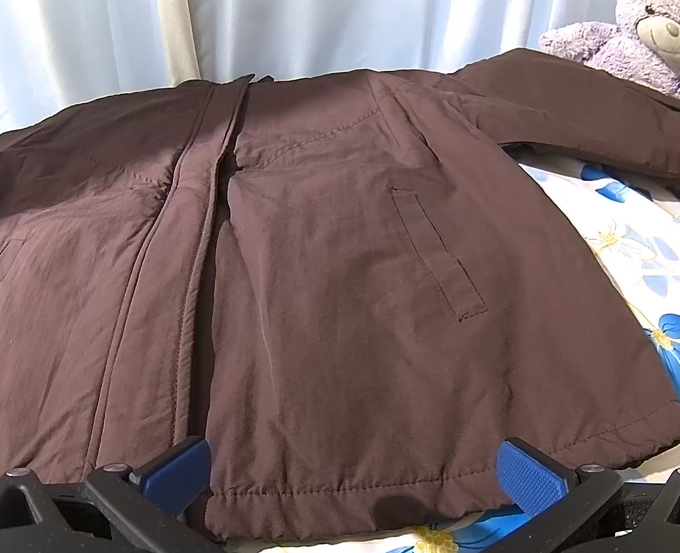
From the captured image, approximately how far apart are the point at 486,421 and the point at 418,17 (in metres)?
0.626

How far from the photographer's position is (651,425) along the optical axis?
223 millimetres

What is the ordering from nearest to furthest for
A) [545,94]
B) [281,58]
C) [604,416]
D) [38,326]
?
[604,416] → [38,326] → [545,94] → [281,58]

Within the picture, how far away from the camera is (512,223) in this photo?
36.5 centimetres

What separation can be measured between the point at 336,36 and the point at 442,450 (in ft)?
2.086

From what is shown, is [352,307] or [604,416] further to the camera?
[352,307]

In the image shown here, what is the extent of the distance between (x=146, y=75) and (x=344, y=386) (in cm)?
63.1

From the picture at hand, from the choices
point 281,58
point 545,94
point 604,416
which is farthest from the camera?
point 281,58

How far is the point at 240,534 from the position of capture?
0.203m

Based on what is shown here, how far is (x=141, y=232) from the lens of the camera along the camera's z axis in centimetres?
38.8

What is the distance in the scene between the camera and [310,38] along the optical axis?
25.07 inches

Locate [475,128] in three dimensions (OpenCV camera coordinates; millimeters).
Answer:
(154, -178, 483)

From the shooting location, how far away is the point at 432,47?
65.3cm

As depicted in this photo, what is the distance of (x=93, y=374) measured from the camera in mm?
261

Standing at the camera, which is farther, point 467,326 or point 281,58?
point 281,58

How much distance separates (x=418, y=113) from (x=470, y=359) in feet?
1.129

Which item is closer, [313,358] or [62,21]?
[313,358]

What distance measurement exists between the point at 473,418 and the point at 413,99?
42.2 centimetres

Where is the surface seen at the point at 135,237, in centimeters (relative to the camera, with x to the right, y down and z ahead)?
(-18.9, -4.2, 38.2)

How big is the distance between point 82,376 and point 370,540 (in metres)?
0.217

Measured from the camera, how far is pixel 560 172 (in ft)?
1.547

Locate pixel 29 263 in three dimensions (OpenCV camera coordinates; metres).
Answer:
(-0.308, -0.025, 0.363)

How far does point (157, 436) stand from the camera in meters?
0.224
